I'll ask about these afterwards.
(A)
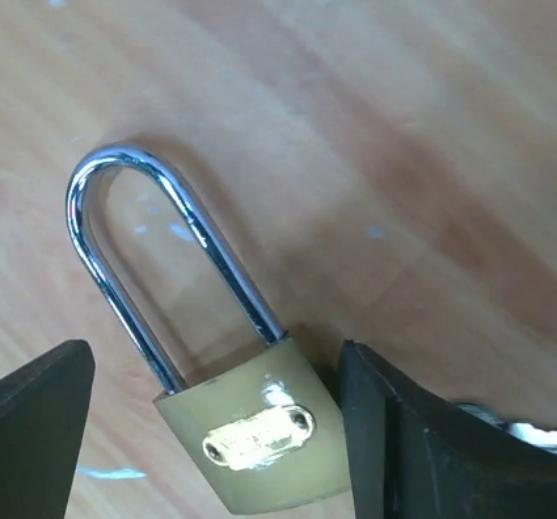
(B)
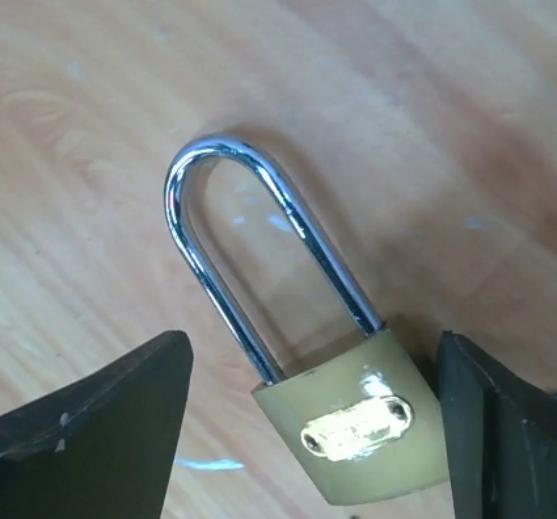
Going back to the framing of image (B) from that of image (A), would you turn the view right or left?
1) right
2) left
2)
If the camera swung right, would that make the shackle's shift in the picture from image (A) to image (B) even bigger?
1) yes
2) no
2)
